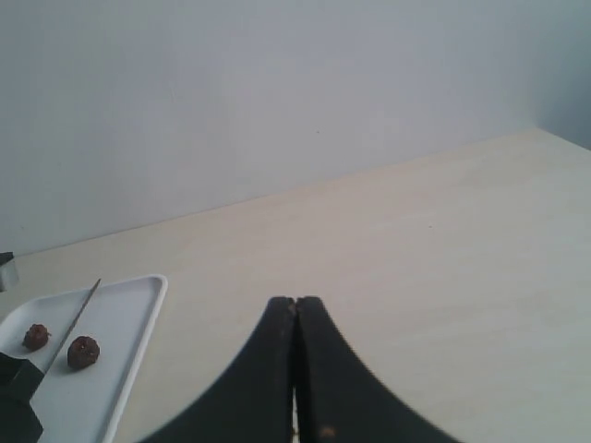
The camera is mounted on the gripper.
What's the distance to pixel x=46, y=21 from the camera position (inches)? Answer: ~22.1 inches.
farther from camera: the skewer at x=78, y=316 or the tray at x=139, y=351? Answer: The skewer.
What's the camera depth reading for pixel x=503, y=269 (inches)? Answer: ~16.9 inches.
Please compare pixel x=565, y=252 and pixel x=87, y=158 and say which is nearer to the camera. Answer: Pixel x=565, y=252.
